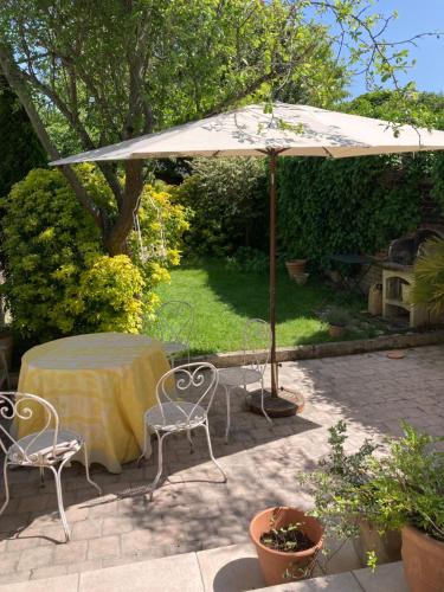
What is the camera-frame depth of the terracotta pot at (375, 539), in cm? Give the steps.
Opposite edges: (354, 542), (401, 542)
Physical size parallel to the image plane ≈ 23.7 cm
Size in pixels = 401 - 354 = 47 px
Focal length ≈ 560 px
Depth = focal length × physical size / size in pixels = 560 × 23.7 / 47 = 282.4 cm
